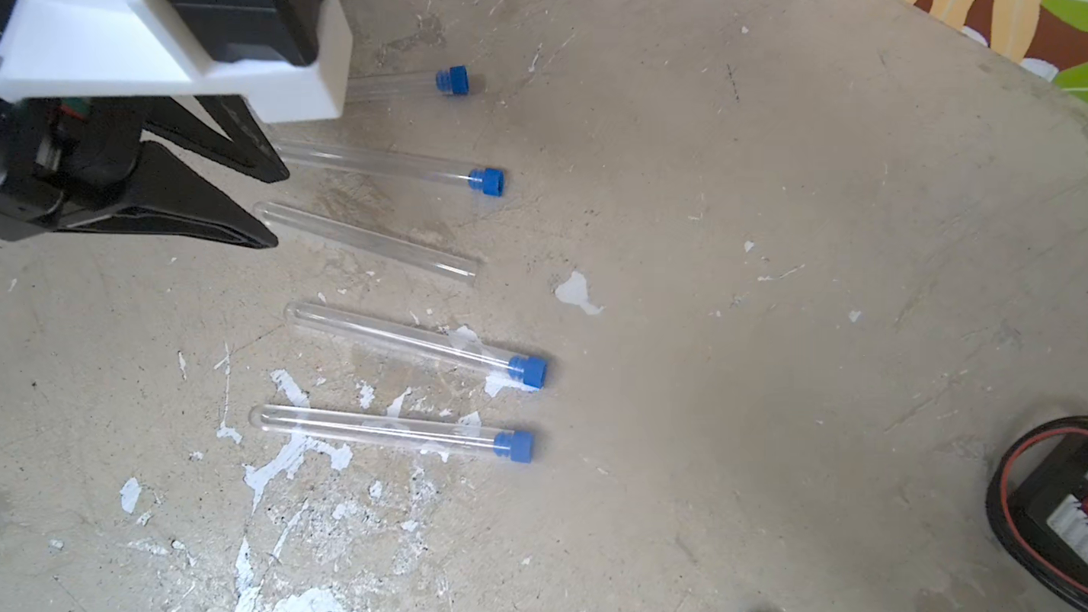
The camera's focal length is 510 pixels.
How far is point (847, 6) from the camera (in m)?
0.37
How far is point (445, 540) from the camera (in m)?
0.27
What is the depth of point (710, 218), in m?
0.33
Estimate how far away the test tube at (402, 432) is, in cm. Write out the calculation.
Real size ~ 16.6 cm
Opposite edges: (250, 416), (532, 447)
Size in the image = sqrt((532 - 250)**2 + (447 - 416)**2) = 284 px
Depth = focal length * real size / size in the image = 510 * 16.6 / 284 = 29.8 cm
